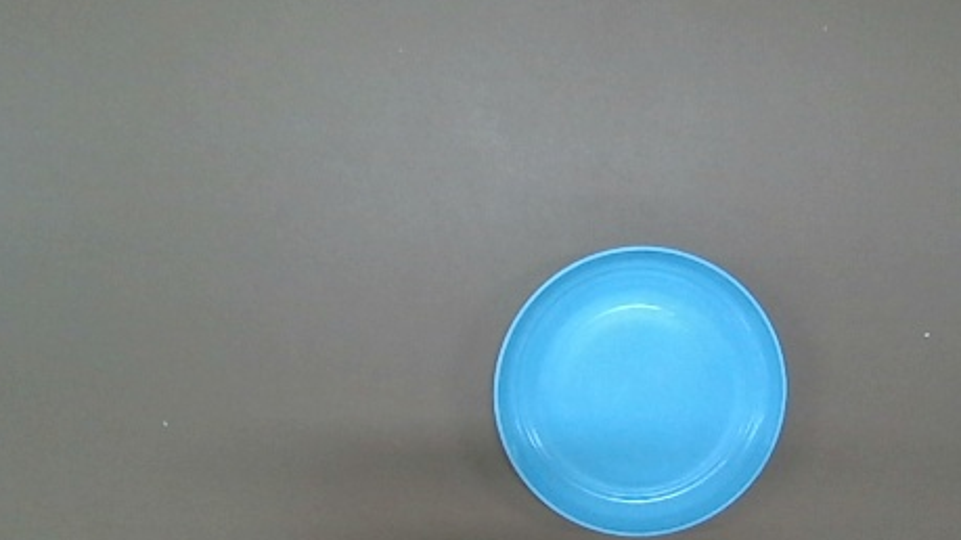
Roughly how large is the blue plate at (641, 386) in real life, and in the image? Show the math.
Physical size ≈ 19.7 cm
Edge pixels: (495, 391), (786, 391)
Size in the image = 786 - 495 = 291 px
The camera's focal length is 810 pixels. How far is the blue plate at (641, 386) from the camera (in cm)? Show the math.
Distance from the camera = focal length · physical size / size in the image = 810 · 19.7 / 291 = 54.8 cm
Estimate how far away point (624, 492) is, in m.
0.57
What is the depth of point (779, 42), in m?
0.55
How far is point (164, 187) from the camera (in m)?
0.54
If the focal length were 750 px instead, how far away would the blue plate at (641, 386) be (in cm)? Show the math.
Distance from the camera = focal length · physical size / size in the image = 750 · 19.7 / 291 = 50.8 cm
